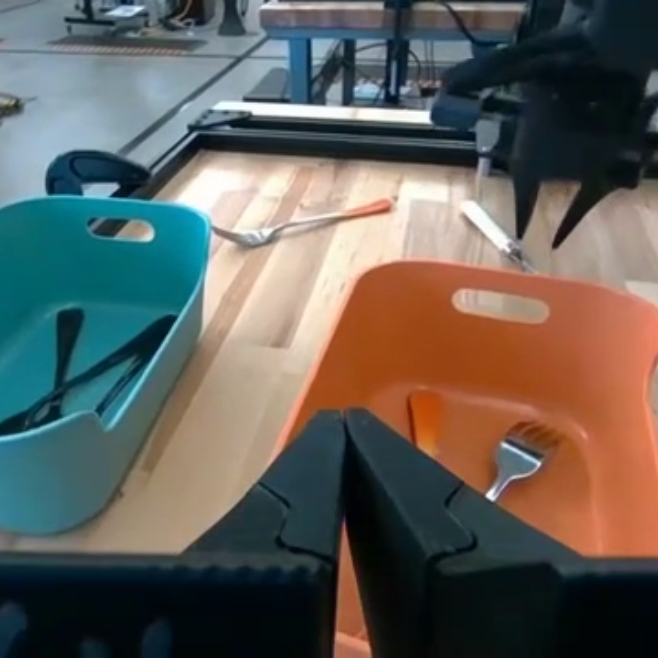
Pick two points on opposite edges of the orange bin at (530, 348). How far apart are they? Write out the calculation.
True size ~ 14.5 cm
Edges: (335, 327), (655, 441)
Size in pixels = sqrt((655 - 335)**2 + (441 - 327)**2) = 340 px
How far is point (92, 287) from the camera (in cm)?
41.0
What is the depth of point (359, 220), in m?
0.528
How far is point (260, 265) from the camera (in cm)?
46.7
